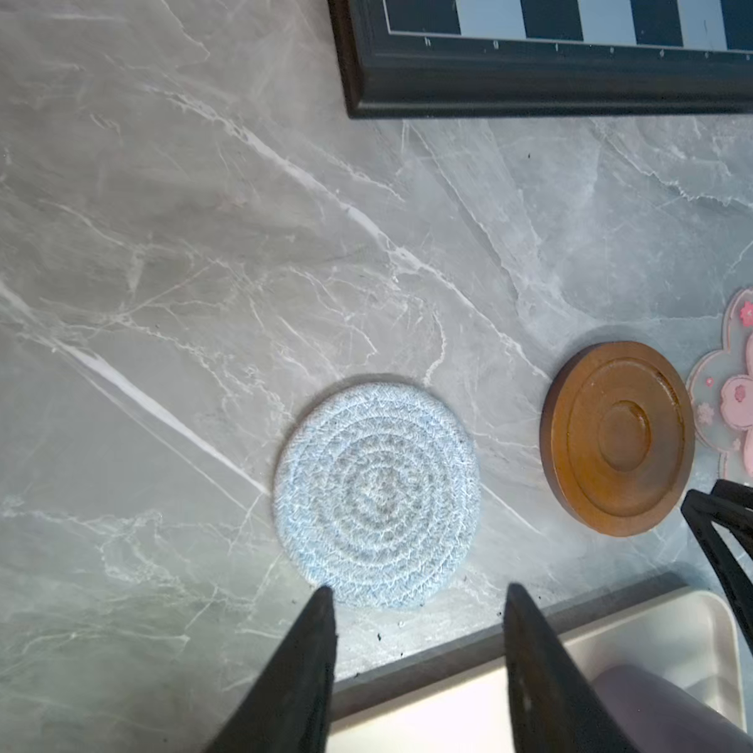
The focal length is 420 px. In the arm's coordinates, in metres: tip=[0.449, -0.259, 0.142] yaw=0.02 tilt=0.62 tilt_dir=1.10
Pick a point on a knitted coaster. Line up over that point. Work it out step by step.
Knitted coaster: at (378, 496)
Spot straight below the gripper: (339, 500)
Error right in the picture: about 0.020 m
Error up in the picture: about 0.000 m
Picture right, in the arm's axes = (cos(yaw), sin(yaw)) = (cos(0.02), sin(0.02)) = (1.000, 0.020)
Picture up, in the arm's axes = (-sin(yaw), cos(yaw)) = (-0.020, 1.000)
Move = error right * picture right + error up * picture up = 0.020 * (1.000, 0.020) + 0.000 * (-0.020, 1.000) = (0.020, 0.000) m
New position = tip + move = (0.449, -0.259) + (0.020, 0.000) = (0.469, -0.259) m
Length of the move = sqrt(0.020^2 + 0.000^2) = 0.02000 m
Already lined up (within 0.02 m)? 0.02000 >= 0.02, so no
